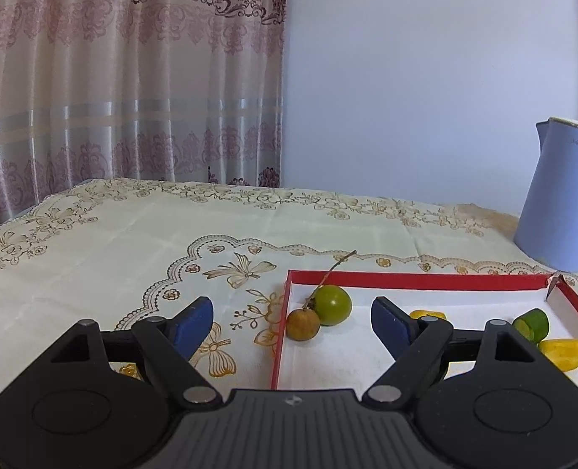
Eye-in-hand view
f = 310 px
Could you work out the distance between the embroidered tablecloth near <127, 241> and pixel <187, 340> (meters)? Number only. 0.333
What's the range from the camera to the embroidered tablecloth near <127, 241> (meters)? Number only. 0.386
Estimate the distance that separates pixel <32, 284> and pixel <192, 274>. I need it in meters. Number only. 0.200
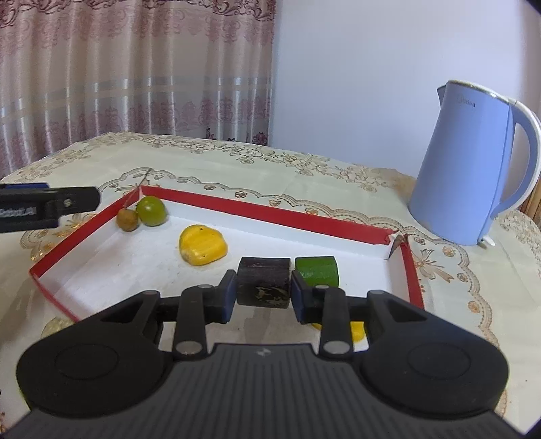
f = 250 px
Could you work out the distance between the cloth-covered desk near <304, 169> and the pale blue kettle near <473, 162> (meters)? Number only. 0.308
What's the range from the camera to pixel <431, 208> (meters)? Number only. 0.314
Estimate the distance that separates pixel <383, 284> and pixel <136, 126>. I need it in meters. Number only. 1.020
